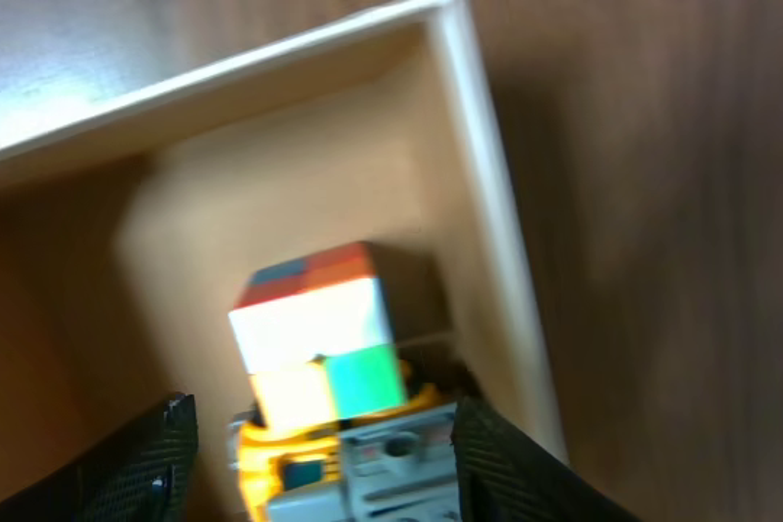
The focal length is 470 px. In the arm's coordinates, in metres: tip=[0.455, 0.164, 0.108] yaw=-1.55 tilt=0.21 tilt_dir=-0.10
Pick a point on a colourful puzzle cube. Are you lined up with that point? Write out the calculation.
Colourful puzzle cube: at (308, 316)
Spot straight below the gripper: (317, 313)
Error right in the picture ~ -0.003 m
Error up in the picture ~ -0.001 m
Picture right, in the arm's axes = (cos(yaw), sin(yaw)) = (cos(-1.55), sin(-1.55)) = (0.021, -1.000)
Picture up, in the arm's axes = (-sin(yaw), cos(yaw)) = (1.000, 0.021)
Move = error right * picture right + error up * picture up = -0.003 * (0.021, -1.000) + (-0.001) * (1.000, 0.021) = (-0.001, 0.003) m
New position = tip + move = (0.455, 0.164) + (-0.001, 0.003) = (0.454, 0.167) m
Distance to move = sqrt((-0.001)**2 + 0.003**2) = 0.003 m
Lined up (within 0.02 m)? 0.003 < 0.02, so yes
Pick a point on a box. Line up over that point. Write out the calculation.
Box: at (67, 247)
Spot straight below the gripper: (317, 313)
Error right in the picture ~ -0.111 m
Error up in the picture ~ 0.013 m
Picture right, in the arm's axes = (cos(yaw), sin(yaw)) = (cos(-1.55), sin(-1.55)) = (0.021, -1.000)
Picture up, in the arm's axes = (-sin(yaw), cos(yaw)) = (1.000, 0.021)
Move = error right * picture right + error up * picture up = -0.111 * (0.021, -1.000) + 0.013 * (1.000, 0.021) = (0.011, 0.111) m
New position = tip + move = (0.455, 0.164) + (0.011, 0.111) = (0.466, 0.275) m
Distance to move = sqrt(0.011**2 + 0.111**2) = 0.112 m
Lined up already (within 0.02 m)? 0.112 >= 0.02, so no
